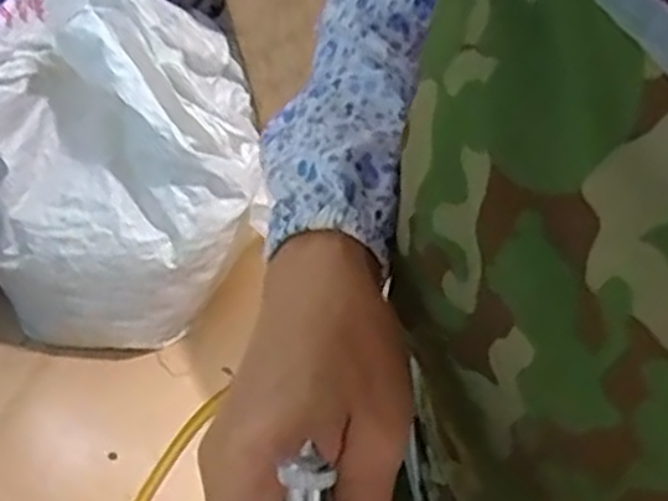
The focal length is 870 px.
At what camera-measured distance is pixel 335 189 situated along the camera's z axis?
320 mm

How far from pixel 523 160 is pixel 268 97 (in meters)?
1.40

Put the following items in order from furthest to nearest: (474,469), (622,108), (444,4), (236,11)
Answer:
(236,11) → (474,469) → (444,4) → (622,108)

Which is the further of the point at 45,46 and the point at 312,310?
the point at 45,46

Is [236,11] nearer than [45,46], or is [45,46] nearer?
[45,46]

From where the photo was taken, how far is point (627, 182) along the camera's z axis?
219 mm

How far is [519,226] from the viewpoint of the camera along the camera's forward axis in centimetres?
25.1

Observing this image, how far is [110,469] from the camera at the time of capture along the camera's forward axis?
1309mm

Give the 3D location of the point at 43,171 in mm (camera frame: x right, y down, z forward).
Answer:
(-454, -123, 1354)

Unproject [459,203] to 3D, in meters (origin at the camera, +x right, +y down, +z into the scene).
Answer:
(0.037, -0.013, 0.271)

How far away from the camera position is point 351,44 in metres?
0.38

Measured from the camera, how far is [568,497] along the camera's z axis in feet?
0.88

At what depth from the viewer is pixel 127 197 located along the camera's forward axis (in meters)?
1.34

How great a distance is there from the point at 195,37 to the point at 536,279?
130.3 cm

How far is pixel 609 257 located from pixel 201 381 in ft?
4.24

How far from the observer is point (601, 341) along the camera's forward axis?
234mm

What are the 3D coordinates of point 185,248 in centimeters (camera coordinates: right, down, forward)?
(-23.4, -0.2, 136.3)

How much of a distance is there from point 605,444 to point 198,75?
1.32m

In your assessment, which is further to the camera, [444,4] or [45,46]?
[45,46]

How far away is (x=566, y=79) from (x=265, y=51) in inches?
55.52

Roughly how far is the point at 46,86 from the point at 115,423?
54.2 cm

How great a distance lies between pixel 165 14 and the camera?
143.7 cm

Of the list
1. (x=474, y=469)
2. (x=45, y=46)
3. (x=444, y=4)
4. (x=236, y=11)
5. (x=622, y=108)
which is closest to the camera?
(x=622, y=108)
